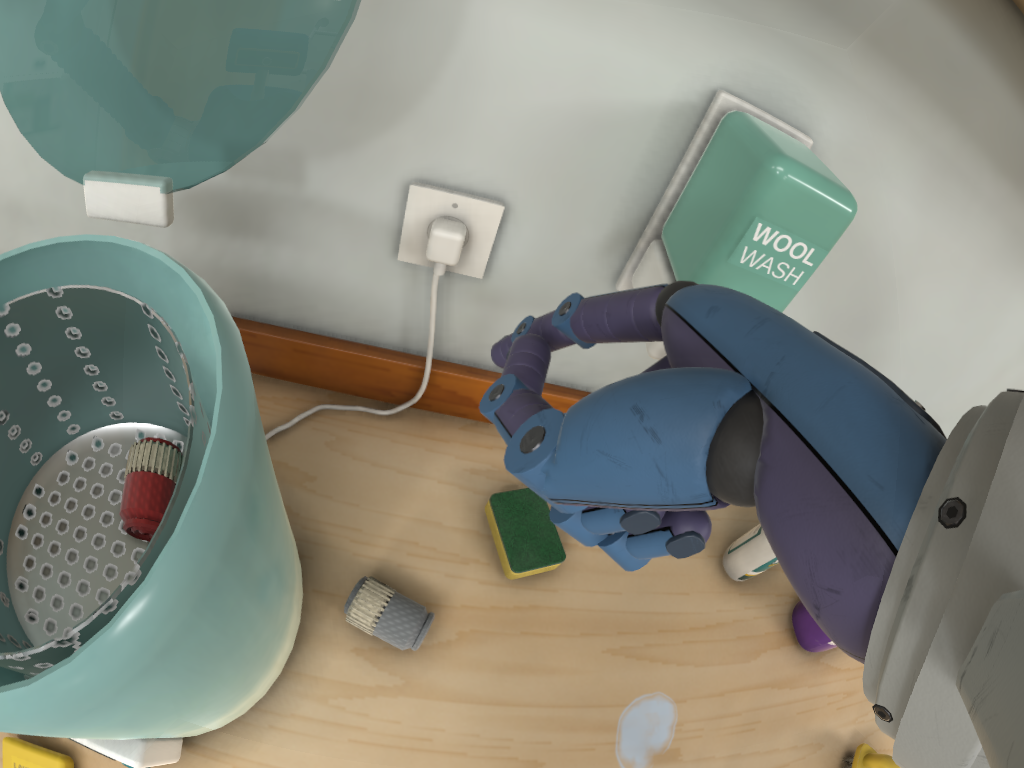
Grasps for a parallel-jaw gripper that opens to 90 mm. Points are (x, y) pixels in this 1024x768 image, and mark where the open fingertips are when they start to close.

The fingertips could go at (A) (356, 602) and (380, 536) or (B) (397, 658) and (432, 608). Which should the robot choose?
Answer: B

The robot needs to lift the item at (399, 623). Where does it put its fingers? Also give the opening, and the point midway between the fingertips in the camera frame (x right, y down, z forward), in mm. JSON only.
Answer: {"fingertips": [[370, 647], [404, 589]], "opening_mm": 69, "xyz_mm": [-120, 226, 433]}

